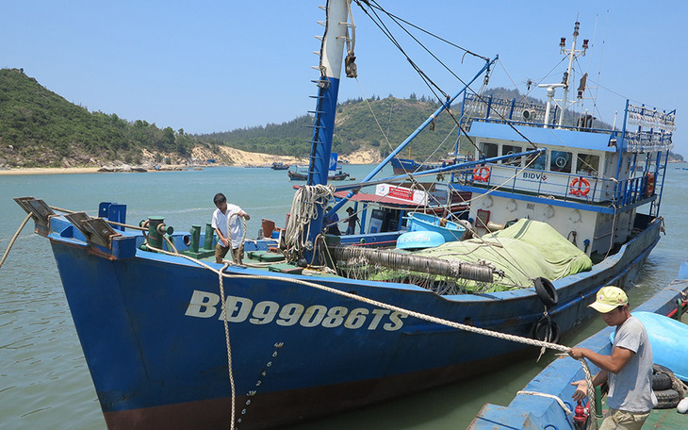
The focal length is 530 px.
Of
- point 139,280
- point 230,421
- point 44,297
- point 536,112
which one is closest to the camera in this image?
point 139,280

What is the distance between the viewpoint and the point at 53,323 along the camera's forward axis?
1048 centimetres

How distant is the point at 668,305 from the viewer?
824cm

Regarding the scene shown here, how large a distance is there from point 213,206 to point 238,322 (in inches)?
1159

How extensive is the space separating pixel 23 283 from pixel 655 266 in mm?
20677

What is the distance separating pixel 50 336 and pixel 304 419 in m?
6.02

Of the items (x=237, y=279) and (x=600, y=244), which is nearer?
(x=237, y=279)

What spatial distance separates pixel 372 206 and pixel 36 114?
57063 mm

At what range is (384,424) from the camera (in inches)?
271

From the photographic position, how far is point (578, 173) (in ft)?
38.5

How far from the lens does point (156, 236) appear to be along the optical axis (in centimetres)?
605

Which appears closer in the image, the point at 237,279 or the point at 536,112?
the point at 237,279

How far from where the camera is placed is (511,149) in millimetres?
12578

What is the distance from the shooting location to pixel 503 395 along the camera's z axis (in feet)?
26.0

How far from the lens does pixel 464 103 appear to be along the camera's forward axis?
13094 millimetres

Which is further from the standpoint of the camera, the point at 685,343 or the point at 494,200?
the point at 494,200

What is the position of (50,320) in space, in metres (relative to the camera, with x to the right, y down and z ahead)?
(-5.97, 2.14, 10.69)

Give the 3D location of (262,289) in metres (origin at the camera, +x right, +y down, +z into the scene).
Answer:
(-0.86, 0.79, 5.57)

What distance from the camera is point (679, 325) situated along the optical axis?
6336 millimetres

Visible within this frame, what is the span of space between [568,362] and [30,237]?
64.8 ft

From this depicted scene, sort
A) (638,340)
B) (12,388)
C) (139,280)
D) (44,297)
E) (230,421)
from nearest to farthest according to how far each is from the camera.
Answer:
(638,340), (139,280), (230,421), (12,388), (44,297)

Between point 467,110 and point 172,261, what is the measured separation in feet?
32.3

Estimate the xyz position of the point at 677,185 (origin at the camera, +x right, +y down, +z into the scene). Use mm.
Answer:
(49443, -4406, 77938)
